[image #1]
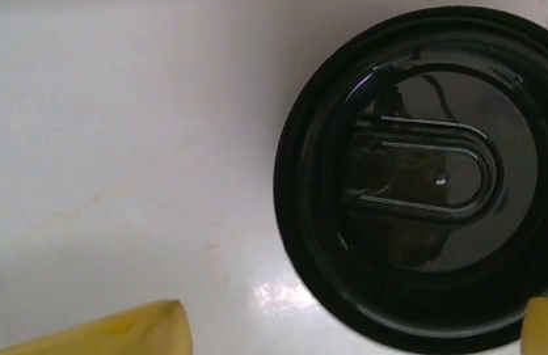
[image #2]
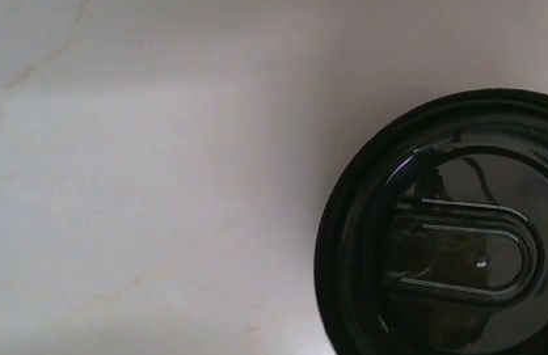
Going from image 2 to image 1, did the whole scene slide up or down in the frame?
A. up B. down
A
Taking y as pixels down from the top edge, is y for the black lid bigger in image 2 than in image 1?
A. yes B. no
A
